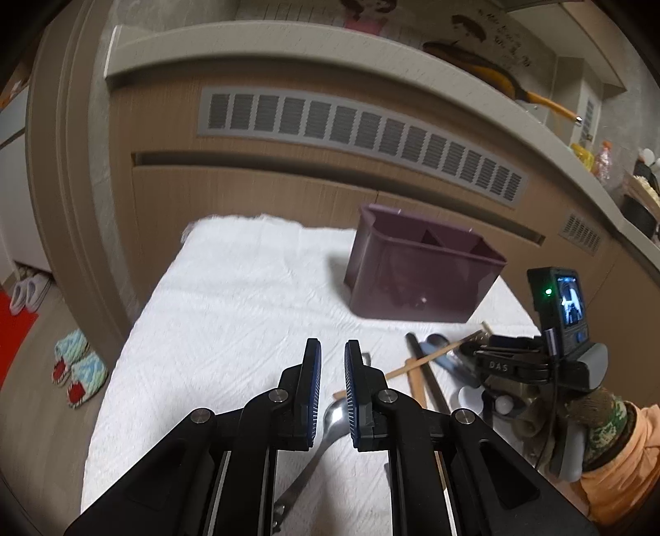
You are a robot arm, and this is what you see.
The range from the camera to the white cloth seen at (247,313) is 25.4 cm.
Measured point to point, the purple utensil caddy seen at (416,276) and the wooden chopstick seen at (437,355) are 9.2 cm apart.
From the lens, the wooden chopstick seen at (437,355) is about 25.3 cm away.
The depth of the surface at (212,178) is 35.4 cm.
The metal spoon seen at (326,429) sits 17.6 cm from the camera.
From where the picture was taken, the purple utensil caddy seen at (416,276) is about 25.2 cm away.
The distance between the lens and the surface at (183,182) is 34.9 cm.
